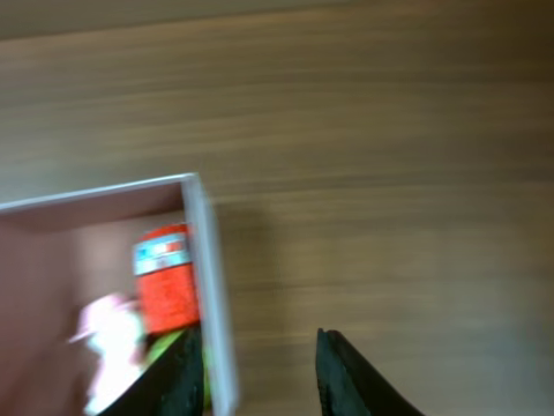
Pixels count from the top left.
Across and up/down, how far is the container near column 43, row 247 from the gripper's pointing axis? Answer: The alignment correction needed for the container near column 43, row 247 in the gripper's own frame is 237 millimetres to the left and 129 millimetres down.
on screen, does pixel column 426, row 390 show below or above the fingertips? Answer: Pixel column 426, row 390 appears below the fingertips in the 2D image.
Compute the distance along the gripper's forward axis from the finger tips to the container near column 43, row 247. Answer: I'd say 261 millimetres.
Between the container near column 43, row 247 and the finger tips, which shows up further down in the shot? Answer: In the shot, the finger tips appear further down.
